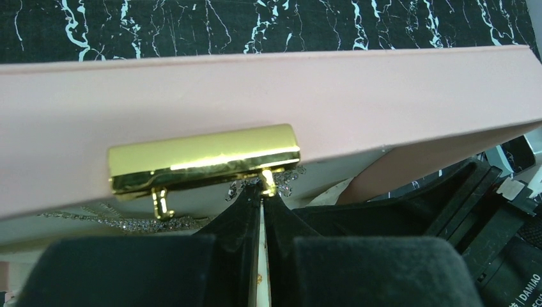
What depth does the camera see the gold clasp at (204, 157) at?
1. 0.058 m
2. 0.087 m
2
From the camera, how far is the surface at (106, 141)?
1. 0.139 m
2. 0.219 m
3. 0.088 m
4. 0.347 m
3
What is the distance between the camera and the surface at (274, 35)?
1. 0.827 m
2. 0.530 m
3. 0.340 m
4. 0.218 m
3
Need depth of the surface at (334, 61) from the camera.
1. 0.186 m
2. 0.051 m
3. 0.121 m
4. 0.079 m
3
